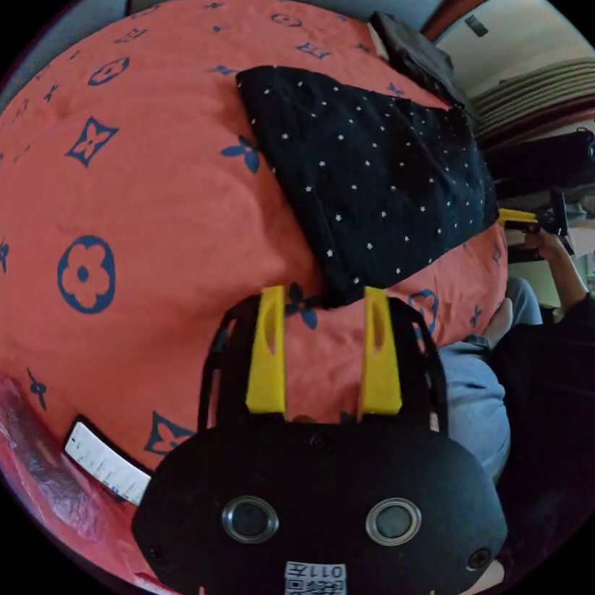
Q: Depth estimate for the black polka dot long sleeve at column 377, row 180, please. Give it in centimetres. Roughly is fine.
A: 18 cm
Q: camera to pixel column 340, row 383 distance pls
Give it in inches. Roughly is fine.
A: 8 in
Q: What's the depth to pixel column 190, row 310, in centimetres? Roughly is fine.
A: 15 cm
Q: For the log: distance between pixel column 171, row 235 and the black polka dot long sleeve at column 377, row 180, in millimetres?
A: 199 mm
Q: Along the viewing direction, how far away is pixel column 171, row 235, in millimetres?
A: 140 mm
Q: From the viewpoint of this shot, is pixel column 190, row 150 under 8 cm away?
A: no
